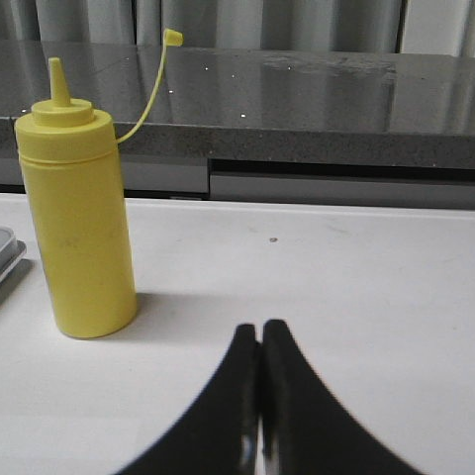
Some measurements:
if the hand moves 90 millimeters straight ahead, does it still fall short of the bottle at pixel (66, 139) yep
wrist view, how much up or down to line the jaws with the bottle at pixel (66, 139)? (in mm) up 15 millimeters
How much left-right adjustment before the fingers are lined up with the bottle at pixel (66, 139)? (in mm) left 124 millimeters
